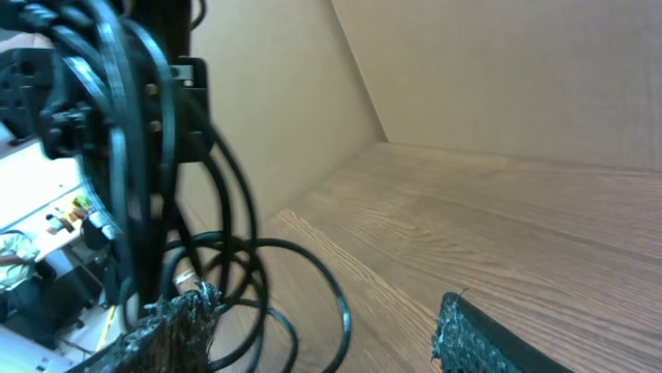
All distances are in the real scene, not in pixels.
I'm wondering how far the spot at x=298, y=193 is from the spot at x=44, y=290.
Approx. 327.1 centimetres

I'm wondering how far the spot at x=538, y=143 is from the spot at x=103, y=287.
Approx. 378.3 centimetres

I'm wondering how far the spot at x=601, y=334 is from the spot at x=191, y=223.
Approx. 87.0 centimetres

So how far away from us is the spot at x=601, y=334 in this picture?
Approx. 34.6 centimetres

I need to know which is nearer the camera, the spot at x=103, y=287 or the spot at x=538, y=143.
The spot at x=538, y=143

